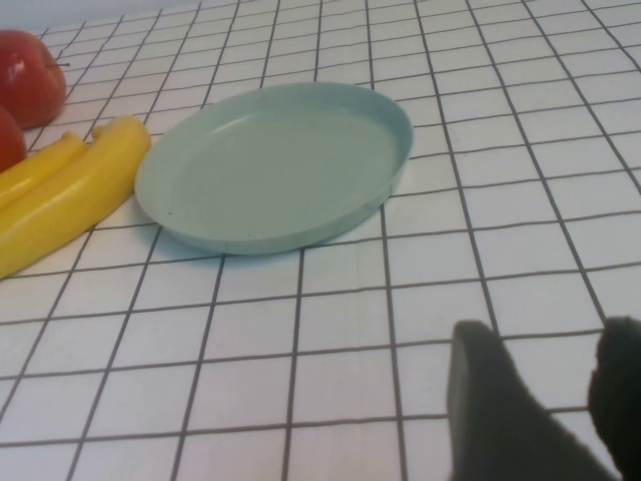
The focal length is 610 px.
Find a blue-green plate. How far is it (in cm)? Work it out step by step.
Location: (275, 165)
Endpoints: (139, 201), (414, 137)
Span in pixels = sqrt((414 - 139)^2 + (201 - 137)^2) = 282 px
True span: about 18.9 cm
Distance from the camera = focal length * true span / span in pixels = 610 * 18.9 / 282 = 40.9 cm
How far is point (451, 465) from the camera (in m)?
0.245
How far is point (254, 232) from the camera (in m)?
0.383
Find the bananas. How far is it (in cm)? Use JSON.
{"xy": [70, 191], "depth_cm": 40.1}
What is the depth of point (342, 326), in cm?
31.6
